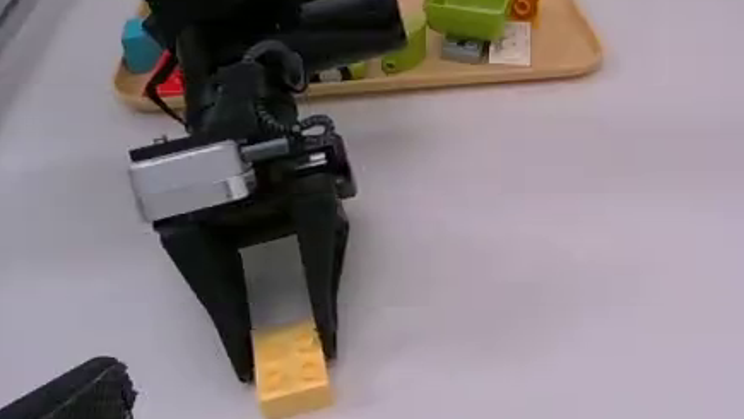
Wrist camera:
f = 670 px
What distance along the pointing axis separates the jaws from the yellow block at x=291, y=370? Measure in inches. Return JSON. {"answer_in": 6.4}
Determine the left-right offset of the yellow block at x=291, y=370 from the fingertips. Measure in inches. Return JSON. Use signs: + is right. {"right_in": -3.0}
